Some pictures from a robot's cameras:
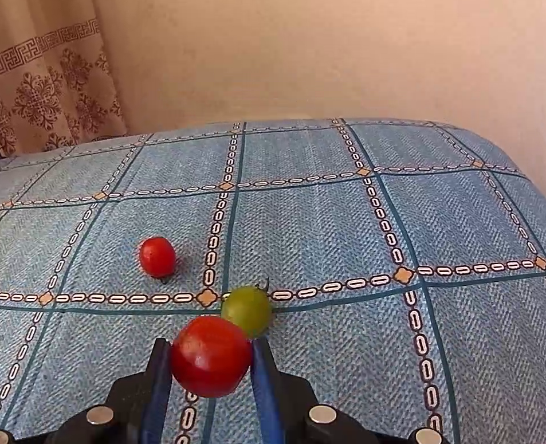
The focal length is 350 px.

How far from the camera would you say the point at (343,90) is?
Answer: 96.1 cm
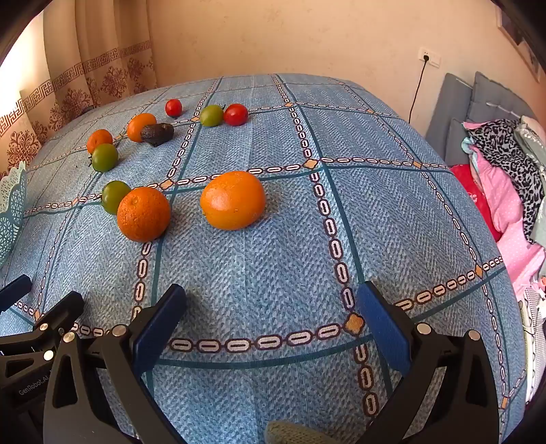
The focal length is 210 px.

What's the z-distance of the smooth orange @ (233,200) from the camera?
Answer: 11.8 cm
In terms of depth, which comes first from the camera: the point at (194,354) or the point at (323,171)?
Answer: the point at (194,354)
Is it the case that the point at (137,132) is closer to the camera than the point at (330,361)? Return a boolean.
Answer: false
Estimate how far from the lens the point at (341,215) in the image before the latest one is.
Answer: 26.6 cm
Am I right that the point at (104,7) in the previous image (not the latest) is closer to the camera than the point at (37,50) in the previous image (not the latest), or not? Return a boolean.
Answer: false
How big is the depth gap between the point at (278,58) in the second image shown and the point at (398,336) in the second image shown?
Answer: 72.7 cm
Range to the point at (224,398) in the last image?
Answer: 7.4 cm
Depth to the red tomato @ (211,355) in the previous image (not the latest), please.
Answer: 10.3 cm
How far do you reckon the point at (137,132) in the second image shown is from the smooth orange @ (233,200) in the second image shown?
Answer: 18.7 cm
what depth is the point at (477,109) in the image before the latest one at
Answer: 94.0 cm
